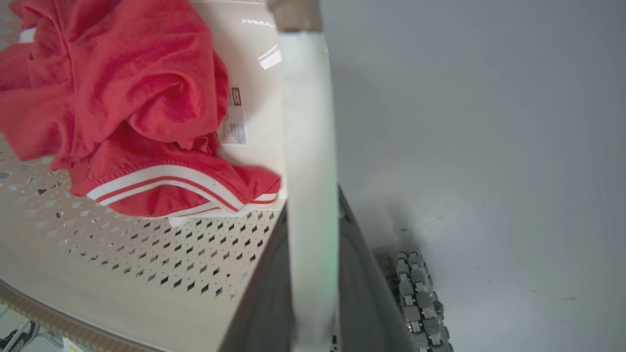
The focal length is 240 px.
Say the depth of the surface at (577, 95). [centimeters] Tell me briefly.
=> Roughly 34.0 cm from the viewpoint.
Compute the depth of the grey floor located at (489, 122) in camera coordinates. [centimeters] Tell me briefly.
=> Close to 37.5 cm.
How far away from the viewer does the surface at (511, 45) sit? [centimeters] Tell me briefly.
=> 35.4 cm or so.
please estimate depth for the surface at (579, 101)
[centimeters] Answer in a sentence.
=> It's 33.8 cm away.
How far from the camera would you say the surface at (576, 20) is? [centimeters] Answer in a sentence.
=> That's 32.3 cm.
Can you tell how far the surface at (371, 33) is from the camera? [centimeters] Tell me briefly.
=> 39.8 cm.
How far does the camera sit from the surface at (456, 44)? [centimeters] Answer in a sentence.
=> It's 37.2 cm away.
